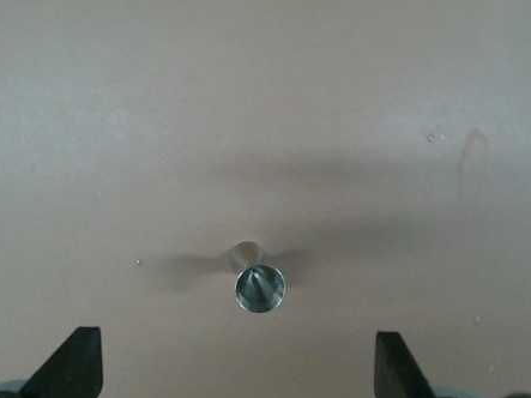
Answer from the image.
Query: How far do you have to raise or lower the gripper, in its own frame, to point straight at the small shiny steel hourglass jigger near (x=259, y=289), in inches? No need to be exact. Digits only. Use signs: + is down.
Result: 3
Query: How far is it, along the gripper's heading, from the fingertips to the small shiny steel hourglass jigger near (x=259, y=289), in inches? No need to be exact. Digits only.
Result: 11
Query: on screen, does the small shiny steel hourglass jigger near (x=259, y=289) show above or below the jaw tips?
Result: above
